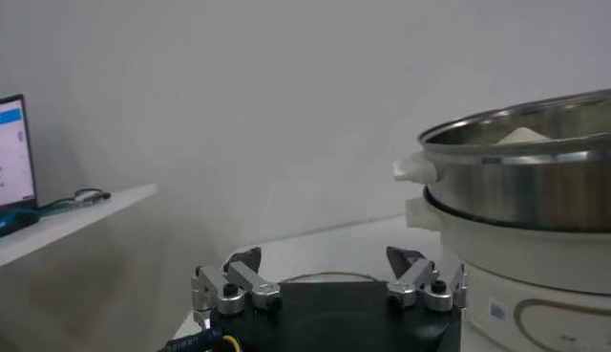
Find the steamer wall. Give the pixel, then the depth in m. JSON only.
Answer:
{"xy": [525, 187], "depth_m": 0.254}

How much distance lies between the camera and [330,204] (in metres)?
0.763

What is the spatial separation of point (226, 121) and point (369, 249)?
1.413 feet

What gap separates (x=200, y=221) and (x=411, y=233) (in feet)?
1.679

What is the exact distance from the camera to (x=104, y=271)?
0.864 meters

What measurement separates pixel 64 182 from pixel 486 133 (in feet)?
3.170

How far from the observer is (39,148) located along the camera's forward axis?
800 millimetres

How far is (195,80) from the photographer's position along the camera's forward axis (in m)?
0.725

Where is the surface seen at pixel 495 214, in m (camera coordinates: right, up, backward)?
(0.171, -0.030, -0.281)

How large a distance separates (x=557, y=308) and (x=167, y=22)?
82.4cm

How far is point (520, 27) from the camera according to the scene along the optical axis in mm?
633

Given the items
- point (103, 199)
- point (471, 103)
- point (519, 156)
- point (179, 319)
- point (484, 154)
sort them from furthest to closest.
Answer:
point (179, 319) > point (471, 103) > point (103, 199) > point (484, 154) > point (519, 156)

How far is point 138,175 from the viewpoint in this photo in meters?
0.792

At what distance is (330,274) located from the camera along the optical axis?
0.556 meters

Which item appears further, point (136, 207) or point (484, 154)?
point (136, 207)

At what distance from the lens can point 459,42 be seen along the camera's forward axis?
65.2cm

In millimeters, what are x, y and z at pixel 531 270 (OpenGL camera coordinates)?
(198, -78, -274)

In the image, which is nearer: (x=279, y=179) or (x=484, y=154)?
(x=484, y=154)
